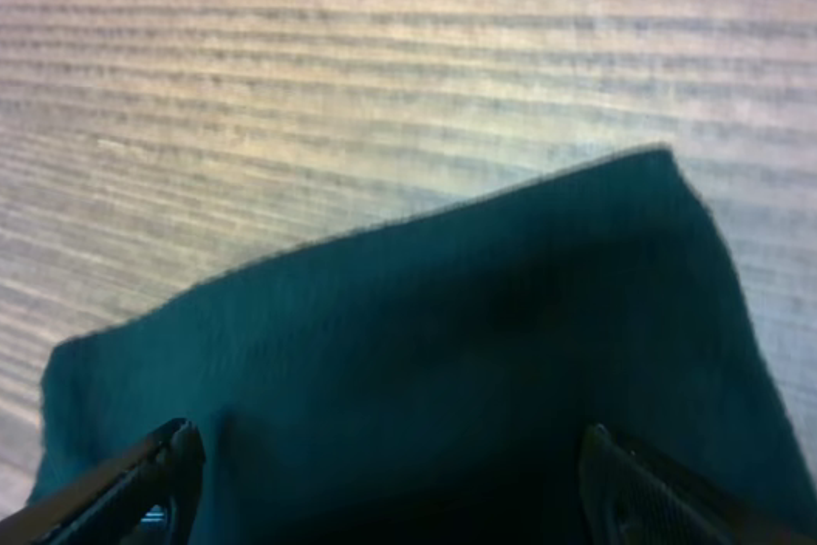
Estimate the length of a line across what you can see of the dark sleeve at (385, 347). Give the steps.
True size ~ 16.4 cm
Opposite edges: (57, 350), (754, 345)
Apparent size = sqrt((754 - 57)**2 + (350 - 345)**2) = 697 px
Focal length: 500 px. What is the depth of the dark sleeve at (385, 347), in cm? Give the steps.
Depth = focal length * true size / apparent size = 500 * 16.4 / 697 = 11.8 cm
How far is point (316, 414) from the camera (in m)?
0.112
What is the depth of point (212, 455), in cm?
11.5
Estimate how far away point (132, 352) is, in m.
0.126
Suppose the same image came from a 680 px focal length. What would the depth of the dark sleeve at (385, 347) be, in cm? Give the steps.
Depth = focal length * true size / apparent size = 680 * 16.4 / 697 = 16.0 cm
